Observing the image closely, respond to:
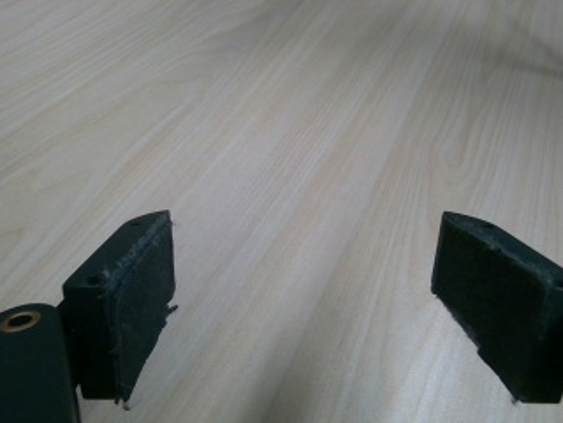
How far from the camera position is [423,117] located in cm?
24.6

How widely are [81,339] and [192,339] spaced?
0.278 feet

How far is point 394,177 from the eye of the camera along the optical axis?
8.30 inches

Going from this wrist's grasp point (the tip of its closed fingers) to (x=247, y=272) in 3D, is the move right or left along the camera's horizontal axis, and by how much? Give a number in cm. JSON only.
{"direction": "left", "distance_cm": 2.2}

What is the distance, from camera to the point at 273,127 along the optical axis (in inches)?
8.87

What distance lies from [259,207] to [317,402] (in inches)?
3.58

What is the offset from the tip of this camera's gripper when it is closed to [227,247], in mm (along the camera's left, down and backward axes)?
(31, 9, -59)

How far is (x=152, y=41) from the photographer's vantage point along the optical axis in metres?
0.267

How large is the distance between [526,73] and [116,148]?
0.298 meters

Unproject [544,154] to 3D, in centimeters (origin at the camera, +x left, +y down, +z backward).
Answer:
(-16.1, -3.5, -23.6)

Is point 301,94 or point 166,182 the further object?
point 301,94

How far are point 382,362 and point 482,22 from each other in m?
0.323

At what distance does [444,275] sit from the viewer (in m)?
0.097

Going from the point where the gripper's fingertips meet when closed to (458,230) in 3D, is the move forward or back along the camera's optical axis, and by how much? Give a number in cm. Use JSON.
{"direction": "back", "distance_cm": 2.3}

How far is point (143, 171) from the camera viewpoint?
195 millimetres

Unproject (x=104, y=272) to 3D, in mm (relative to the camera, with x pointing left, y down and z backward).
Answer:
(32, 11, -68)

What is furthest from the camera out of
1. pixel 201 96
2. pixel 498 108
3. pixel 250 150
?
pixel 498 108

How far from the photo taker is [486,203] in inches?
8.11

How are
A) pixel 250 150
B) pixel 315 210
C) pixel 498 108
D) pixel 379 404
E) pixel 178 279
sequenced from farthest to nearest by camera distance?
1. pixel 498 108
2. pixel 250 150
3. pixel 315 210
4. pixel 178 279
5. pixel 379 404

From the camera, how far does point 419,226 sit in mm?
192

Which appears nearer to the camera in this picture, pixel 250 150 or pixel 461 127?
pixel 250 150

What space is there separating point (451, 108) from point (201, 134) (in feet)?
0.540

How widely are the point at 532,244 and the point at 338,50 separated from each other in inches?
7.25

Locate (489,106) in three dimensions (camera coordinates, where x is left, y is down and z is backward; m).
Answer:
(-0.141, -0.071, -0.262)

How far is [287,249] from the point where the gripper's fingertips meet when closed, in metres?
0.063

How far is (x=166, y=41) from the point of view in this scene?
26.9 centimetres

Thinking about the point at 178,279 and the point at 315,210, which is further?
the point at 315,210
